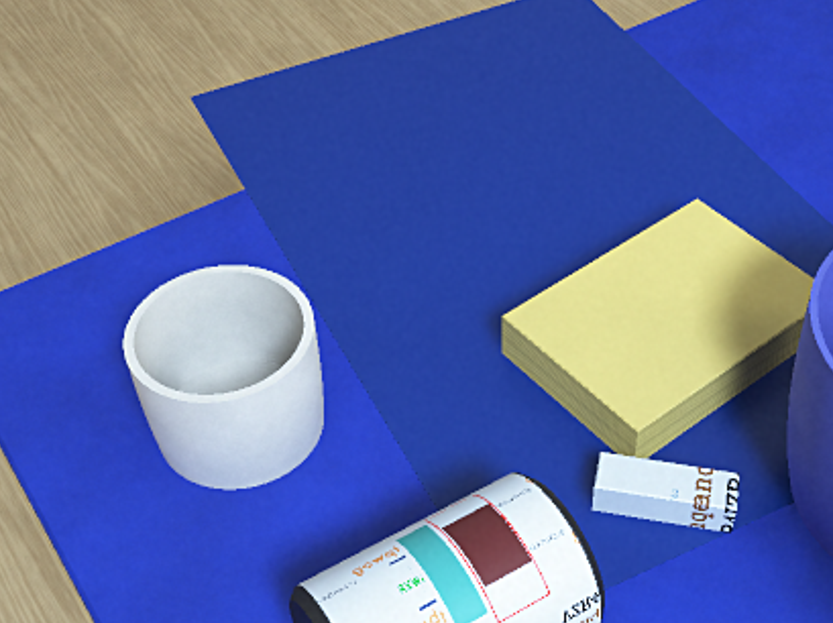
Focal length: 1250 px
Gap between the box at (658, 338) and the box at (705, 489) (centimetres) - 0.7 cm
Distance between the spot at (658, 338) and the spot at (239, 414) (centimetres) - 20.9 cm
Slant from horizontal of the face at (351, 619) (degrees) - 6 degrees
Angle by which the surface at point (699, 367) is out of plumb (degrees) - 90 degrees
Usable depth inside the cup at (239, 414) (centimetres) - 6.1 cm
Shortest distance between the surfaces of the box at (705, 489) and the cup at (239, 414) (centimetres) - 13.7 cm
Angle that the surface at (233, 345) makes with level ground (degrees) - 87 degrees
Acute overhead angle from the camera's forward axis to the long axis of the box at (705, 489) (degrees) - 73 degrees
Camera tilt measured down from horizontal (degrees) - 45 degrees
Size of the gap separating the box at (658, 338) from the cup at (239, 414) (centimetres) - 9.5 cm
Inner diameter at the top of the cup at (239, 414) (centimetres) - 7.8 cm
